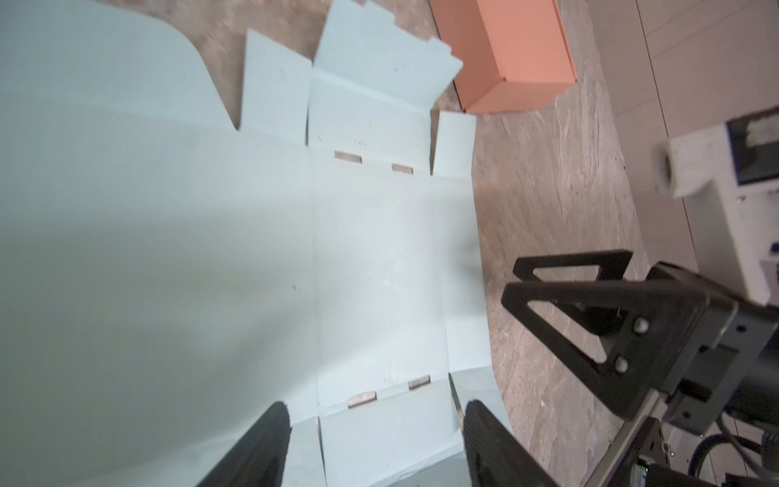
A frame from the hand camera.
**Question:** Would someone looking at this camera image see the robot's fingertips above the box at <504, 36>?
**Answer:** no

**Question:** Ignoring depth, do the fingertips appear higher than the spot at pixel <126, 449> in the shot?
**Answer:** yes

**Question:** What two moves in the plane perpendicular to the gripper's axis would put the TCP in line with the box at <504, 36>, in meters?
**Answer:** 0.110 meters right / 0.141 meters up

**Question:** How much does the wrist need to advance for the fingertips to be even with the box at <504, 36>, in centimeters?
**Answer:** ~21.7 centimeters

